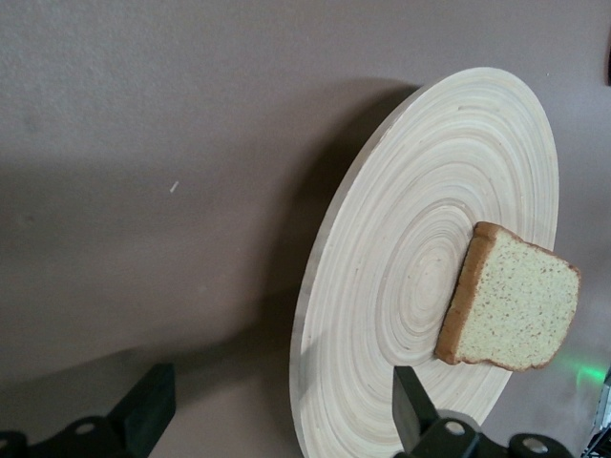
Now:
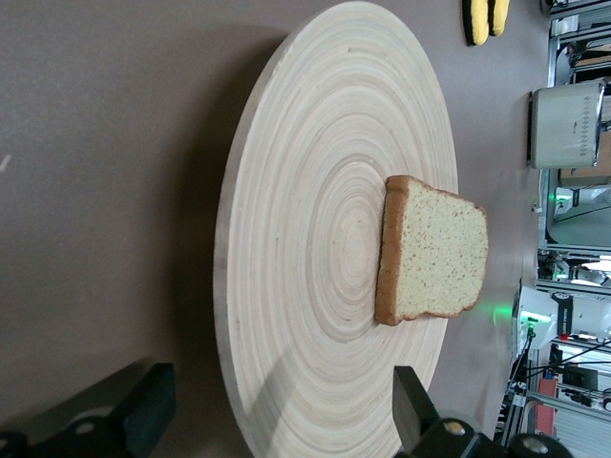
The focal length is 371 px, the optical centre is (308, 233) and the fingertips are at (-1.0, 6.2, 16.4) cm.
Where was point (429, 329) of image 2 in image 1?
[489, 376]
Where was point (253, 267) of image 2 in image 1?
[331, 293]
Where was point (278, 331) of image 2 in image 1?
[341, 346]
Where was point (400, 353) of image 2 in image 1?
[453, 391]
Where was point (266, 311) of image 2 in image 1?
[335, 329]
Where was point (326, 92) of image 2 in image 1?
[430, 144]
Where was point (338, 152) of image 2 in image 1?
[430, 196]
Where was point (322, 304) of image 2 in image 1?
[385, 330]
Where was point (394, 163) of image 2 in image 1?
[487, 210]
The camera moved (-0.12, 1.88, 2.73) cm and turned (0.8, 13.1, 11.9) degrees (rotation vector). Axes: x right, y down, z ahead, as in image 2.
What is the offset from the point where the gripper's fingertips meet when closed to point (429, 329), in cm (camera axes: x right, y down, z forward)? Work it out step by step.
Same point in image 1: (489, 376)
Lens distortion: small, but the point shifts too little to triangulate reliably
Depth by eye ≈ 33.9 cm
Right of the camera = (x − centre x) × depth ÷ focal length = (429 − 308) × 33.9 ÷ 371 = 11.1 cm
Down from the camera = (y − centre y) × depth ÷ focal length = (329 − 233) × 33.9 ÷ 371 = 8.8 cm
Offset = (right, down, depth) − fingertips = (11.1, 8.8, 33.9) − (-1.0, 6.2, 16.4) = (12.1, 2.6, 17.5) cm
Between the fingers? no
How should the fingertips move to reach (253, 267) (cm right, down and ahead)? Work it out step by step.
Same point in image 1: (331, 293)
Lens distortion: small
With the camera's turn undone = (331, 293) rotated by (-0.8, -13.1, -11.9) degrees = (259, 302)
Parallax in y = 302 − 267 = 35 px
Pixels from centre = 302 − 233 = 69 px
Depth = (focal length × move down − pixels from centre × move ahead) ÷ parallax = (371 × 1.88 − 69 × 2.73) ÷ 35 = (697.48 − 188.37) ÷ 35 = 509.11 ÷ 35 = 14.5 cm
Right of the camera = (x − centre x) × depth ÷ focal length = (253 − 308) × 14.5 ÷ 371 = -2.1 cm
Down from the camera = (y − centre y) × depth ÷ focal length = (267 − 233) × 14.5 ÷ 371 = 1.3 cm
Offset = (right, down, depth) − fingertips = (-2.1, 1.3, 14.5) − (-1.0, 6.2, 16.4) = (-1.1, -4.9, -1.9) cm
Between the fingers? no
